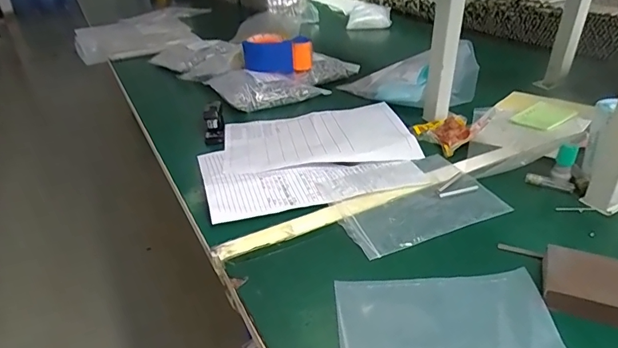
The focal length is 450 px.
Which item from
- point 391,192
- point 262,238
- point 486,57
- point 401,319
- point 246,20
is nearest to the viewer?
point 401,319

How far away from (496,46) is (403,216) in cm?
100.0

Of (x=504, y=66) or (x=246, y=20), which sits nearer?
(x=504, y=66)

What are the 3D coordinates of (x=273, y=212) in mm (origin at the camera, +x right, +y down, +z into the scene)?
(-44, 48, 555)

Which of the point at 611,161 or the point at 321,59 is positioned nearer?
the point at 611,161

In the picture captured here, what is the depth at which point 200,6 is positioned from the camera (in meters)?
1.98

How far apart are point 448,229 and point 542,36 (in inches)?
35.51

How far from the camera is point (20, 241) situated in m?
1.78

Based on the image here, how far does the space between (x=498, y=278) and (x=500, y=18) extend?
102.7cm

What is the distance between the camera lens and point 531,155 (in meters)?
0.60

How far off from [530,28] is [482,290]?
0.99m

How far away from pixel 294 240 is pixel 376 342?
160 millimetres

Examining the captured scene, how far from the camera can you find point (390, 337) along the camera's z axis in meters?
0.40

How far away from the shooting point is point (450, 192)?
1.915ft

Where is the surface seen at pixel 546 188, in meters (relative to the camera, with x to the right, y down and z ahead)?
(0.313, 0.020, 0.585)

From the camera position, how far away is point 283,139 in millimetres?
742

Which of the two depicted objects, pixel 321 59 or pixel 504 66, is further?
pixel 504 66

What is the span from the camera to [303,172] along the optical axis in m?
0.63

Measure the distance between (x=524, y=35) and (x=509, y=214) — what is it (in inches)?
33.80

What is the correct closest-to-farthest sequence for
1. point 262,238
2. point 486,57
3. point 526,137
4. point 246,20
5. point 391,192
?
point 262,238
point 391,192
point 526,137
point 486,57
point 246,20

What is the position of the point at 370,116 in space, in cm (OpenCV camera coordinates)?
(10.8, -10.2, 78.8)

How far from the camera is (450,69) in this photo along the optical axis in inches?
29.11

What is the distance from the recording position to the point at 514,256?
0.48m
